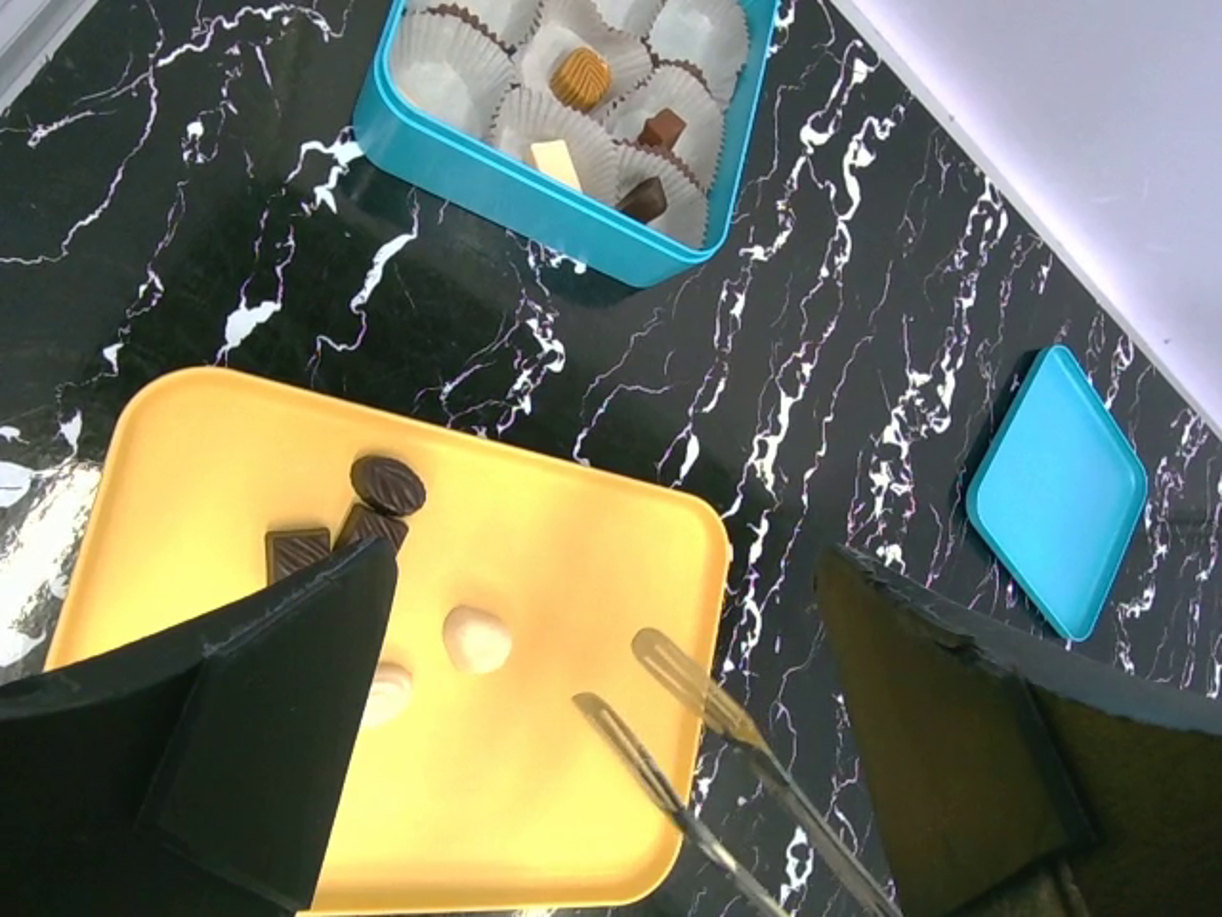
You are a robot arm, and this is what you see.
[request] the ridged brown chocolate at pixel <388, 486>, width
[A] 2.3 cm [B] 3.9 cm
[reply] A
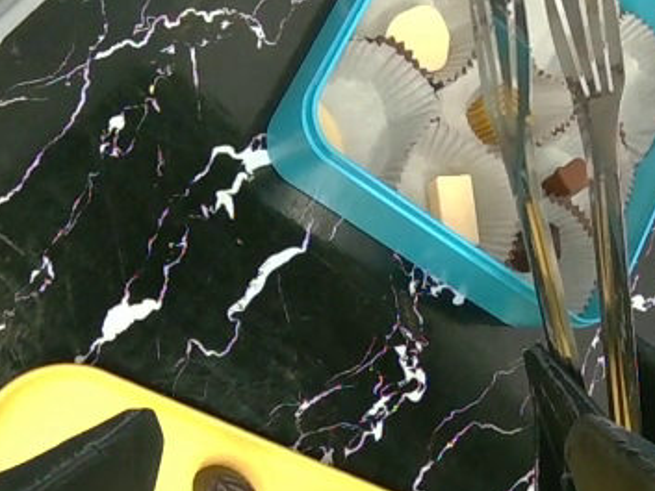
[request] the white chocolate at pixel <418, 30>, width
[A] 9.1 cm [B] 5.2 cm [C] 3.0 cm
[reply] C
